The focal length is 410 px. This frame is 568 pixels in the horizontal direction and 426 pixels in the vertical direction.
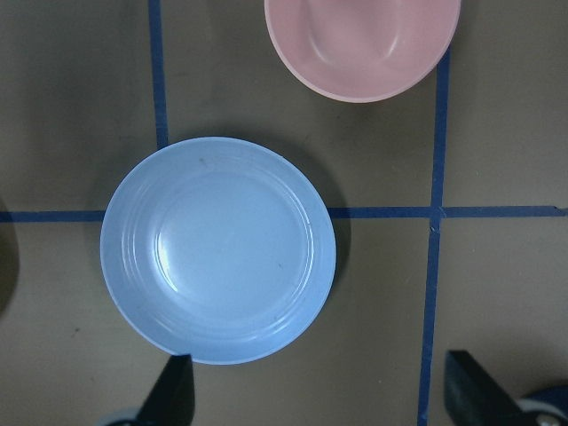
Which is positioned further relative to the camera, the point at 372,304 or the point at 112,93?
the point at 372,304

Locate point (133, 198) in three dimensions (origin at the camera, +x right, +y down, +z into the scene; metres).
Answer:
(-0.133, -0.010, 0.350)

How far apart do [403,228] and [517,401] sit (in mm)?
212

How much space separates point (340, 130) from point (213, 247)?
6.00 inches

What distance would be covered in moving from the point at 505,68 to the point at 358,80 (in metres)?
0.130

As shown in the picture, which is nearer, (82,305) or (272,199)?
(272,199)

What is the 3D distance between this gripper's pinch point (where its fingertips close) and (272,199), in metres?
0.214

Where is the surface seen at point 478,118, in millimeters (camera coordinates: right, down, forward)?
(162, -79, 351)

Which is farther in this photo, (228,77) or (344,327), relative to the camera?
(344,327)

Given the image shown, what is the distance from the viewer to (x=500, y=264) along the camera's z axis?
37.5 cm

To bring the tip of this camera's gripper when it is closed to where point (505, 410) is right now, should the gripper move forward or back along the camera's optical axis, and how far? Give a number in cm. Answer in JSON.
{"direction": "back", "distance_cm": 4.8}

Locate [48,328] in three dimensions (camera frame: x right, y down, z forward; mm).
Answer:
(-230, 113, 390)

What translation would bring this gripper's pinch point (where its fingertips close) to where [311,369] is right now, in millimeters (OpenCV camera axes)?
(10, 94, 237)

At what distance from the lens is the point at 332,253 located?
0.350 meters

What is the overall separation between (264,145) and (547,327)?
1.037 feet

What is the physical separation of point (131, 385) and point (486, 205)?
0.376 m

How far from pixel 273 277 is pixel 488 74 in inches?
10.00

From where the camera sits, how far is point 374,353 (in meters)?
0.393

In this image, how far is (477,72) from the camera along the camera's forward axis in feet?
1.128

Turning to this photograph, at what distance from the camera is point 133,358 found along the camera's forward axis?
396mm

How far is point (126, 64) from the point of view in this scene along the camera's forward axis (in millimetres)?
346

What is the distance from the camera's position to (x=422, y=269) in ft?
1.236

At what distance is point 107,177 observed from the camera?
1.193ft

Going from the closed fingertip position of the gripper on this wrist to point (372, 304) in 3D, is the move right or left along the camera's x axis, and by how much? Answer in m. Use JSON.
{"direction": "right", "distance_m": 0.067}

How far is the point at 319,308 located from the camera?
0.357 metres
